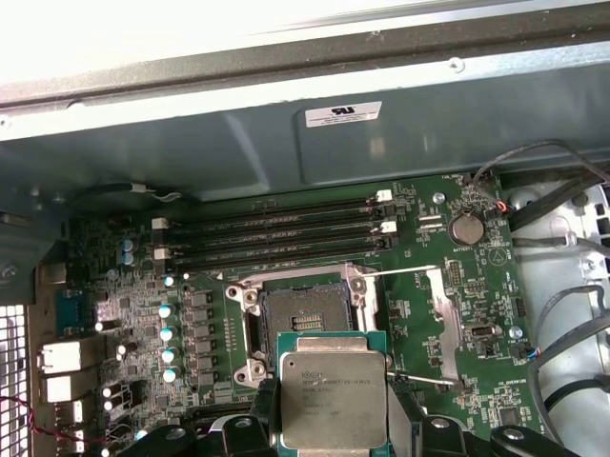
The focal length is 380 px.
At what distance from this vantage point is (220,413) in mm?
243

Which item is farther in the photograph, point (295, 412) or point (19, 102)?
point (295, 412)

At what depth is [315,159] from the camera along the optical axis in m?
0.20

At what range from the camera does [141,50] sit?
0.30 meters

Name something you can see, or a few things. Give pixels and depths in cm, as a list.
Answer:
- cpu [333,400]: 15.0 cm

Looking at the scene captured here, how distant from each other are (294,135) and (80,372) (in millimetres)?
199

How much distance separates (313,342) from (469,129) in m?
0.13

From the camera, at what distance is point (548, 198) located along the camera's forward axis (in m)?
0.26

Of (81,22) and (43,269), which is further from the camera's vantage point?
(81,22)

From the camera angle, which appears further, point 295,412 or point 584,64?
point 295,412

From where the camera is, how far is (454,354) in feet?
0.80

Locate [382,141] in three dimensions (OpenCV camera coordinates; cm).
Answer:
(3.9, -4.6, 18.8)

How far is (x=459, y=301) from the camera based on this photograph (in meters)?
0.25

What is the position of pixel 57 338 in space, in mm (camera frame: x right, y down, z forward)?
(-156, 66, 237)

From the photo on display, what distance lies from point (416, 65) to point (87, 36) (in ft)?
1.01

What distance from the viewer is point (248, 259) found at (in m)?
0.26

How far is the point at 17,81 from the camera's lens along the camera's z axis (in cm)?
11.5

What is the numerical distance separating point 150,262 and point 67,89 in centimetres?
16.2
